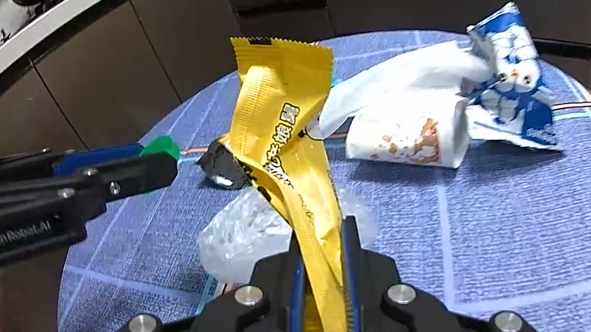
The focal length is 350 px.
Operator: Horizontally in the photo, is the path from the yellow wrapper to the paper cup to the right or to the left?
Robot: Right
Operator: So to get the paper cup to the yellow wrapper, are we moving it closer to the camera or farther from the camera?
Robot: Closer
